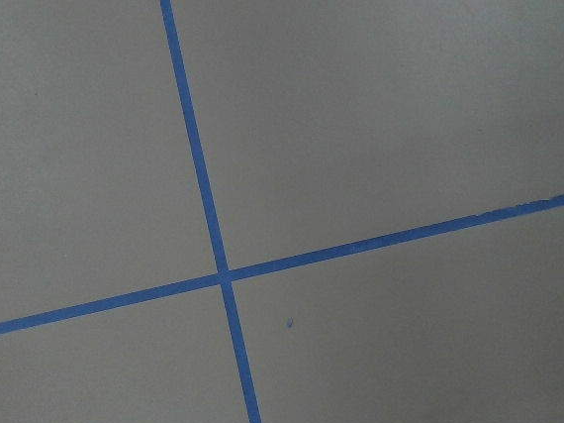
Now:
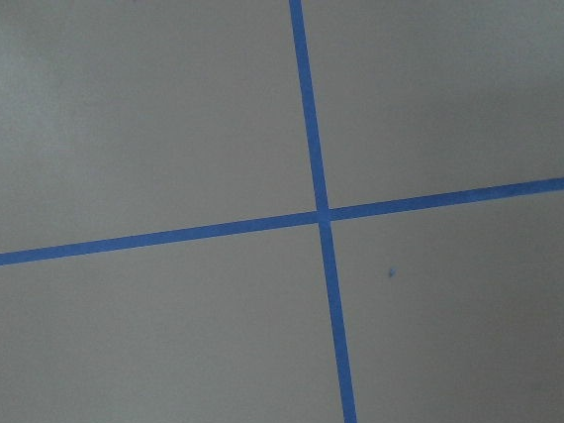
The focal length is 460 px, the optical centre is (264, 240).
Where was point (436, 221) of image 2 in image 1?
[325, 273]
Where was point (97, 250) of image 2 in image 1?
[15, 328]
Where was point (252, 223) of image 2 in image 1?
[160, 290]
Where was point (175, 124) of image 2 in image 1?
[82, 204]
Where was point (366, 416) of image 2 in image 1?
out of view
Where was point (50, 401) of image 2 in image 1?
out of view
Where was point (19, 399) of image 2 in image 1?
out of view
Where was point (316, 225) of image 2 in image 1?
[218, 286]
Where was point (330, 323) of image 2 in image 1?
[239, 376]
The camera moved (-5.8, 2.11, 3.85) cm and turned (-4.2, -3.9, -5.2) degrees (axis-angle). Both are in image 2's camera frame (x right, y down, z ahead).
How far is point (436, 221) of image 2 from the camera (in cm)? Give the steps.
Same point in image 1: (325, 273)
Lens distortion: small
Corrected for the turn = (325, 273) rotated by (4.2, 3.9, 5.2) degrees = (355, 246)
Parallax in x = 355 - 436 = -81 px
Pixels from centre = 355 - 264 = 91 px
Depth = (focal length * move right - pixels from centre * move ahead) / parallax = (460 * (-5.8) - 91 * 3.85) / (-81) = (-2668 - 350.35) / (-81) = -3018.35 / (-81) = 37.3 cm
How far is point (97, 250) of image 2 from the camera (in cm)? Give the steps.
Same point in image 1: (15, 328)
Lens distortion: small
Corrected for the turn = (15, 328) rotated by (4.2, 3.9, 5.2) degrees = (51, 271)
Parallax in x = 51 - 97 = -46 px
Pixels from centre = 51 - 264 = -213 px
Depth = (focal length * move right - pixels from centre * move ahead) / parallax = (460 * (-5.8) - (-213) * 3.85) / (-46) = (-2668 - (-820.05)) / (-46) = -1847.95 / (-46) = 40.2 cm
